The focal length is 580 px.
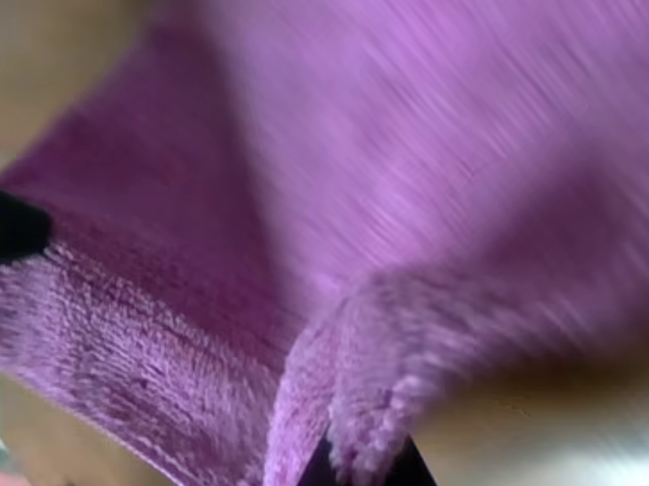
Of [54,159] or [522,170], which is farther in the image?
[54,159]

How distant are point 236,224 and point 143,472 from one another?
0.804 ft

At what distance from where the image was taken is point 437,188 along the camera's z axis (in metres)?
0.162

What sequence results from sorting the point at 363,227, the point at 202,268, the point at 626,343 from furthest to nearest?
the point at 202,268 > the point at 363,227 > the point at 626,343

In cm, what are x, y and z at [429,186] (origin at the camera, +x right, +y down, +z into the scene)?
(3.0, -1.6, 16.3)

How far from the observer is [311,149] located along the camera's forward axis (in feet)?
0.671

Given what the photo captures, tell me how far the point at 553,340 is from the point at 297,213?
10.2 centimetres

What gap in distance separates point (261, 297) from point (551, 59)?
118 mm

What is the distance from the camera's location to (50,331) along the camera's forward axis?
19.6 cm

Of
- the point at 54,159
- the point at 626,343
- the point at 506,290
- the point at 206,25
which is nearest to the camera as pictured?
the point at 626,343

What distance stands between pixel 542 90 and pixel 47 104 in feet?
1.498

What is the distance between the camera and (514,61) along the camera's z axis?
14.1 cm

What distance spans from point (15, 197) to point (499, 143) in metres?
0.164

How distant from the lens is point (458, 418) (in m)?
0.168

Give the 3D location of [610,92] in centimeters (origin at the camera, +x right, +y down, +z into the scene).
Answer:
(6.2, -3.3, 12.3)

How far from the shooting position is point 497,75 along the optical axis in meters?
0.145

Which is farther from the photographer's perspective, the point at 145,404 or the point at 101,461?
the point at 101,461

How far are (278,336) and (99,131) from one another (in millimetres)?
121

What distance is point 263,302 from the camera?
0.200m

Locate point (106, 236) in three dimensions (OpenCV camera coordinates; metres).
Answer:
(-0.077, -0.002, 0.210)

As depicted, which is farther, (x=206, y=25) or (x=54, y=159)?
(x=206, y=25)

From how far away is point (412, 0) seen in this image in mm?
165

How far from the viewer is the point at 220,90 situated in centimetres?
25.0
